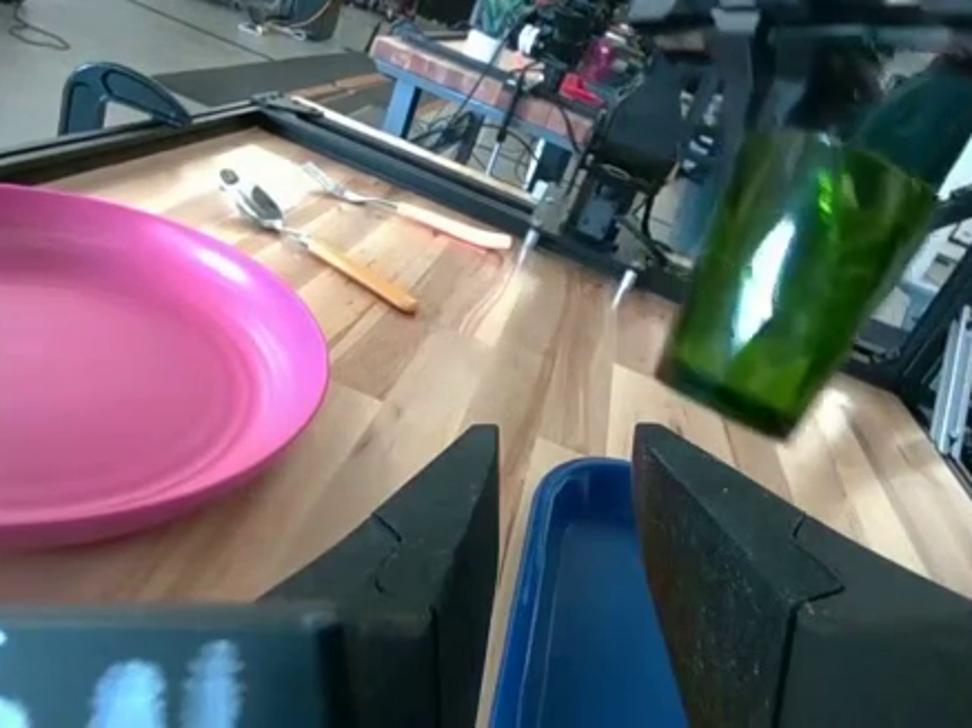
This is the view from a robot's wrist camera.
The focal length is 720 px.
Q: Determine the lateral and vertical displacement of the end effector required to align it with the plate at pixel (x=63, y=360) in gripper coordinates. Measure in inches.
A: It's 8.8 inches to the left and 2.8 inches down in the gripper's frame.
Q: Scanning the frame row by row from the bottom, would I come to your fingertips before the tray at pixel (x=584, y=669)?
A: No.
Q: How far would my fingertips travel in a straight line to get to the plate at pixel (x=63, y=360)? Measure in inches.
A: 12.6 inches, roughly.
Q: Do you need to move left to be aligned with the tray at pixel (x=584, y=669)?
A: No.
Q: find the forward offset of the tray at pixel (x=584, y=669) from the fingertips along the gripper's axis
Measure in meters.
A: Approx. 0.132 meters.
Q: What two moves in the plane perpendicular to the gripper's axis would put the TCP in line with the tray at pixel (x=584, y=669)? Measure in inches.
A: In the gripper's own frame, pointing the fingers straight at the tray at pixel (x=584, y=669) calls for a shift of 0.8 inches to the right and 6.8 inches down.
